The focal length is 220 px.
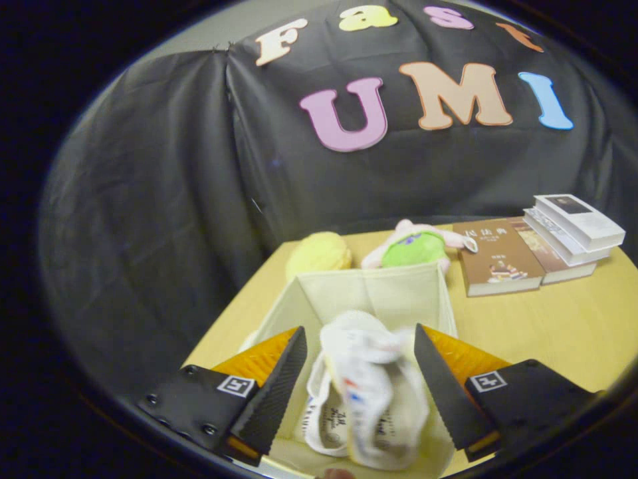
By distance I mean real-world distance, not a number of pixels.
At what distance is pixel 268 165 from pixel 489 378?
0.850 metres

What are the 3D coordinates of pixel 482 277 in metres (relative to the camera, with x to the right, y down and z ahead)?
(0.284, 0.077, 0.299)

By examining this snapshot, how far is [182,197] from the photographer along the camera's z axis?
0.653 metres

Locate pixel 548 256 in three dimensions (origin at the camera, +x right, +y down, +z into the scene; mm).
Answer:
(452, 34, 250)

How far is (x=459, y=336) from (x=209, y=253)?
84.1 cm

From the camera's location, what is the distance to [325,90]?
548 millimetres

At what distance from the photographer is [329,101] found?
56.8 centimetres

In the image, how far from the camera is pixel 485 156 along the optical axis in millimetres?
484

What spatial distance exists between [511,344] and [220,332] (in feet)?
1.934

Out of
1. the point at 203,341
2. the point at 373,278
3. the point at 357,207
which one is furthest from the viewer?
the point at 357,207

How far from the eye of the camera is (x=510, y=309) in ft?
0.794

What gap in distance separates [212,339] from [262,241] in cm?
56.0

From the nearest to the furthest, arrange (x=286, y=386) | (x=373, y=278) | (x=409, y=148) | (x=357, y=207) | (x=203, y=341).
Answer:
(x=286, y=386) < (x=373, y=278) < (x=203, y=341) < (x=409, y=148) < (x=357, y=207)

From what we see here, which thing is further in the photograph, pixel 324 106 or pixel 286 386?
pixel 324 106

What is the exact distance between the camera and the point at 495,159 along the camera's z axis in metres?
0.471

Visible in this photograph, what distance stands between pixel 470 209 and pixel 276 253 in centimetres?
68.1

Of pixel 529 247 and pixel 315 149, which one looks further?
pixel 315 149

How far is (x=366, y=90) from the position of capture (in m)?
0.509

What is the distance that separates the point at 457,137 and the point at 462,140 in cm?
1.9

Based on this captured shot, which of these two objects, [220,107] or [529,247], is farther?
[220,107]

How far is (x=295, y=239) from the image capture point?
91.7 centimetres

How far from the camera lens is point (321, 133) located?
0.644 m

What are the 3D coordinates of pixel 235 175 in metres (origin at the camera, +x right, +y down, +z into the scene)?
(-0.332, -0.278, 0.773)
